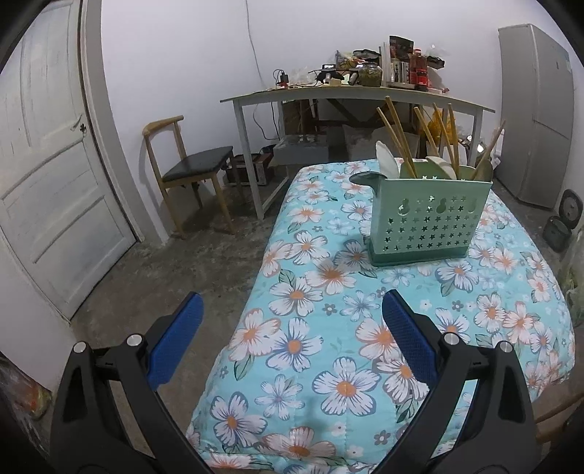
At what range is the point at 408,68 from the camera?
2.894 ft

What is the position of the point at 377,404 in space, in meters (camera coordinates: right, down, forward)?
(0.084, 0.173, 0.164)

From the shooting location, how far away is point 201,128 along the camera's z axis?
1.430 m

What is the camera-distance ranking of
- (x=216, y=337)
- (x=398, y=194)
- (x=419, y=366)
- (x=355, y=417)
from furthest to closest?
(x=216, y=337)
(x=398, y=194)
(x=355, y=417)
(x=419, y=366)

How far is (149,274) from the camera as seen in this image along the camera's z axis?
1058mm

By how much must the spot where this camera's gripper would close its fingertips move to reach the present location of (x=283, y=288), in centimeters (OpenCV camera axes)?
(-1.4, 4.4, 17.4)

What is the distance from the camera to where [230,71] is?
5.069ft

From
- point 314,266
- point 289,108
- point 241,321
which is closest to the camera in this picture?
point 241,321

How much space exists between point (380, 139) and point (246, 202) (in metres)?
1.015

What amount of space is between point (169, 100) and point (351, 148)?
1177mm

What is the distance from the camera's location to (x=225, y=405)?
18.2 centimetres

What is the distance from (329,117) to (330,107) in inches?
4.14

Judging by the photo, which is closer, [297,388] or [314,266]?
[297,388]

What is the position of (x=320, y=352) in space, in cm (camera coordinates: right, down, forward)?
(3.0, 13.6, 22.4)

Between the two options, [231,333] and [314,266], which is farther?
[231,333]

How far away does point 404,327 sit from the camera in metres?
0.084

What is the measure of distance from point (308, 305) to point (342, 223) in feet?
0.617

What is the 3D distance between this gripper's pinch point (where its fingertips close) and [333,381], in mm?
144

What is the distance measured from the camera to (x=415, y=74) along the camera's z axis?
91.7 centimetres

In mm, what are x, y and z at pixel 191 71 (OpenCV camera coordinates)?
(-724, -1137, 1163)

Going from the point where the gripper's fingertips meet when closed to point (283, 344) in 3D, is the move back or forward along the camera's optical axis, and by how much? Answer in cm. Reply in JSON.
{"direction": "forward", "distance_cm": 10.6}

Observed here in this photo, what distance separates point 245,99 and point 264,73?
1.444 metres

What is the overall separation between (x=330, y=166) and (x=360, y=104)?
1387 millimetres

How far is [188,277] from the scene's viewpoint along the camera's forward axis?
102.8 centimetres

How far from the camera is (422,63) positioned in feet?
2.865

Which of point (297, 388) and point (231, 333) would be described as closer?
point (297, 388)

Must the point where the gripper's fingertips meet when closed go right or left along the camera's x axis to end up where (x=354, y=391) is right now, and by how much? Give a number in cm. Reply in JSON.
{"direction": "right", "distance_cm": 6.3}
